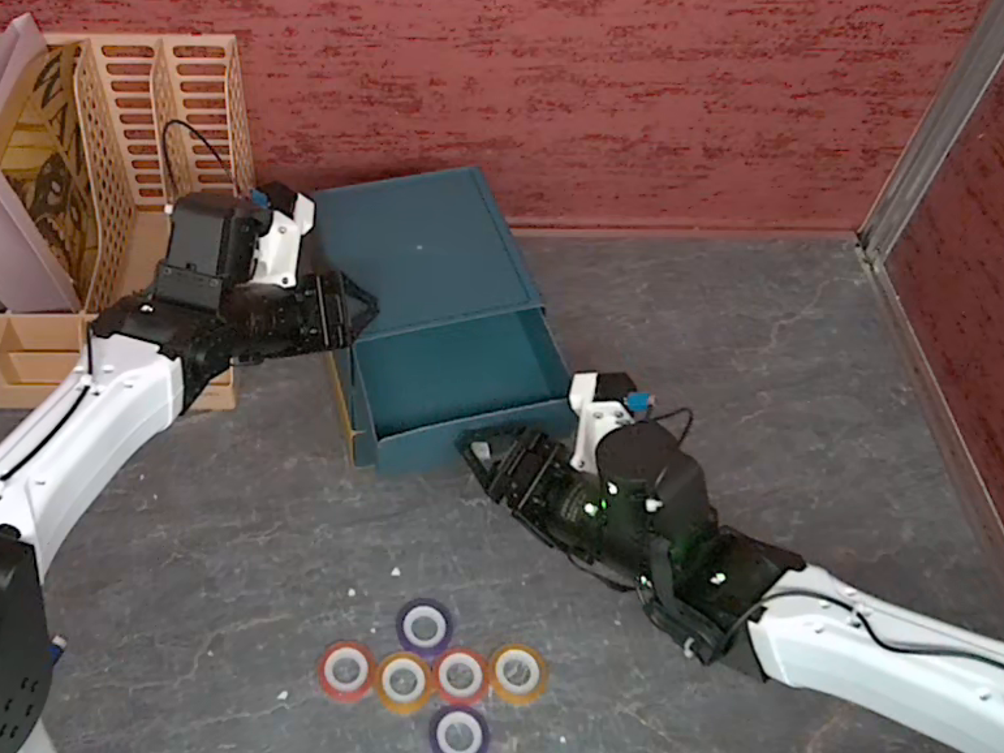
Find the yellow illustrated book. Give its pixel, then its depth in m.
(42, 149), 1.006 m
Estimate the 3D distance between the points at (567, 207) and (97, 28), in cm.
62.0
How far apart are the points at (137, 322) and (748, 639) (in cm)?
44.7
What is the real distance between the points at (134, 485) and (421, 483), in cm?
30.5
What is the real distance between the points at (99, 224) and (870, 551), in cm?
90.1
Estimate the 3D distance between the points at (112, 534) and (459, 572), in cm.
35.5
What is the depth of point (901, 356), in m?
1.143
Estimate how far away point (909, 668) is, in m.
0.514
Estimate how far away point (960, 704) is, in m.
0.489
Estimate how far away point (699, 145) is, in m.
1.170
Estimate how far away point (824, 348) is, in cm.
112.6
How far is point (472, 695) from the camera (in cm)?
86.1
